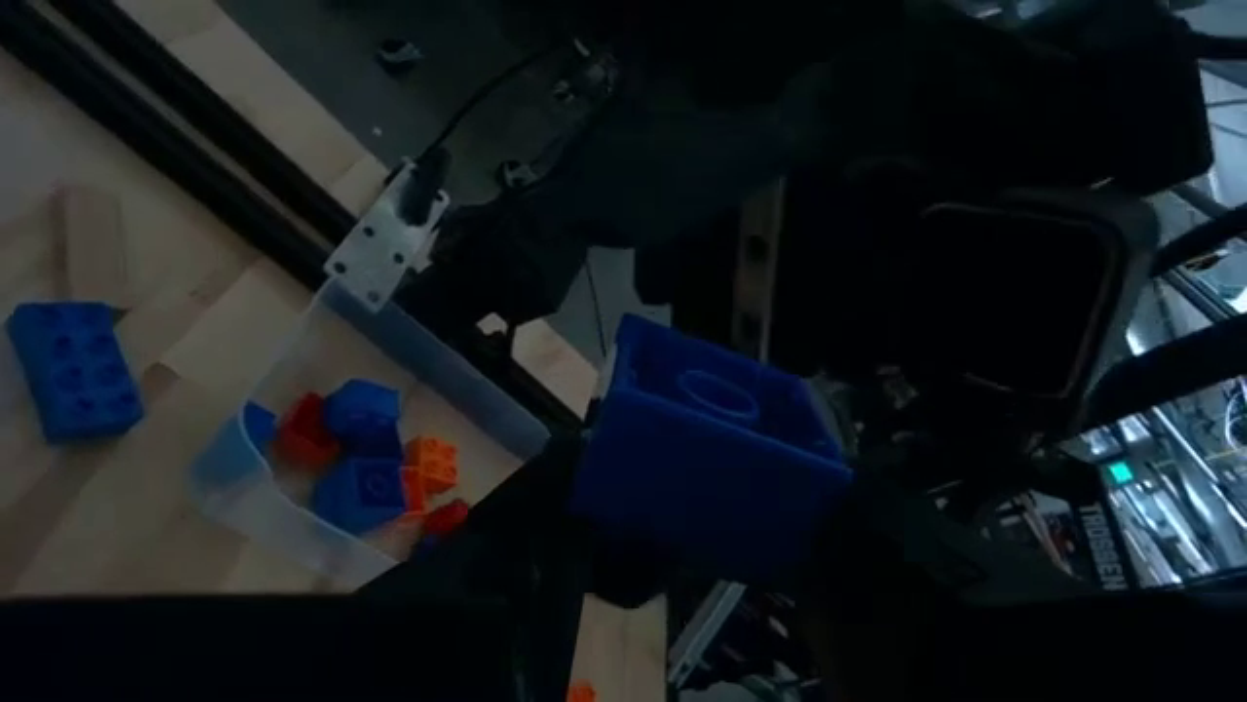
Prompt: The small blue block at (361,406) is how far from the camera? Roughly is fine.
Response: 37 centimetres

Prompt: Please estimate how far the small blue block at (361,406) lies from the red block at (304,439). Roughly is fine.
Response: 4 centimetres

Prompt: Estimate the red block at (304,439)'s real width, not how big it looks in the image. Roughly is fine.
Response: 3 centimetres

